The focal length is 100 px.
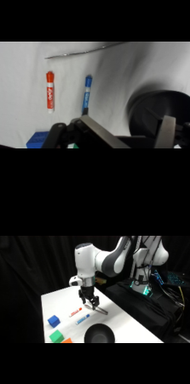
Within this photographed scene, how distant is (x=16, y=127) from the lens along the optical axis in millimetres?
348

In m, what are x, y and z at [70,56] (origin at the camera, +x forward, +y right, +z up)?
(0.274, -0.068, 0.107)

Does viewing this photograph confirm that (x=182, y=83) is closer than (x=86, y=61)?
No

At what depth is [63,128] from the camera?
96 millimetres

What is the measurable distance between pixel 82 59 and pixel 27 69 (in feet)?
0.510

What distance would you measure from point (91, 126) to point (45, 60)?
257mm

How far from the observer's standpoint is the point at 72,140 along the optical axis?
10.2cm

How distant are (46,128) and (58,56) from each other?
240 mm

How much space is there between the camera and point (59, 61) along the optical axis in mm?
277

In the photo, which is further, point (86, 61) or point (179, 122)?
point (179, 122)

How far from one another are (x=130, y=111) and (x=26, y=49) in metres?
0.325

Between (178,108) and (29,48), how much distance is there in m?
0.445

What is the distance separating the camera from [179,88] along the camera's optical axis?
309 mm

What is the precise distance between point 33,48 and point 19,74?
83mm

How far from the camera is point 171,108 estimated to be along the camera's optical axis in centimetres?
31.6

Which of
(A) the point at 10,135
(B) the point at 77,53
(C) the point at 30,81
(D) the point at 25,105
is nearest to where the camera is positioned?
(B) the point at 77,53

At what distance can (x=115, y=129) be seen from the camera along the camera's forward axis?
0.355 meters

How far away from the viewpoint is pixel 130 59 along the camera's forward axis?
27.8 centimetres

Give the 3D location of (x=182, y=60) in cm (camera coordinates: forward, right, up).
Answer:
(28.2, 23.8, 9.8)

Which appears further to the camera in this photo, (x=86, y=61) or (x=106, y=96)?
(x=106, y=96)

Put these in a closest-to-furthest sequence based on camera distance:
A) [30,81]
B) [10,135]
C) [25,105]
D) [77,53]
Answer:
[77,53] < [30,81] < [25,105] < [10,135]

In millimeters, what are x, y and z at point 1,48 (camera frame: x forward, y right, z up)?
(266, -244, 123)

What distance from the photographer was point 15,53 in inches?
10.59
